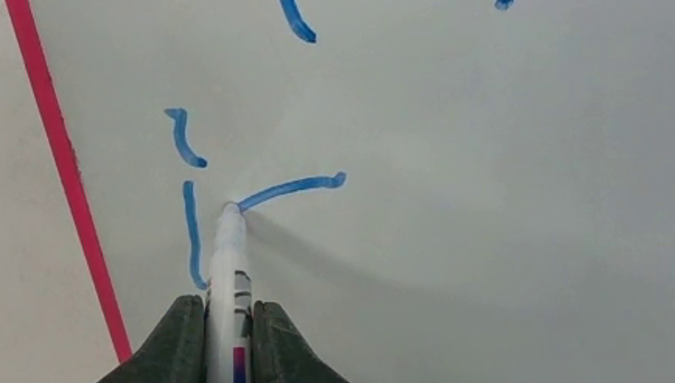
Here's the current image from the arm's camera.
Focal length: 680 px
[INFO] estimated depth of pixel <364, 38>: 6.1 inches
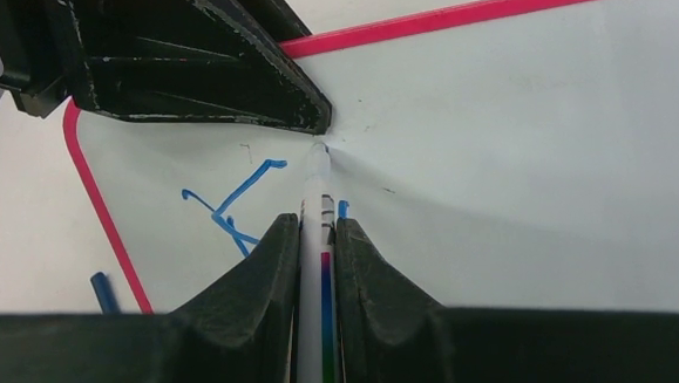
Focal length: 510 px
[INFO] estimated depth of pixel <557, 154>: 6.5 inches
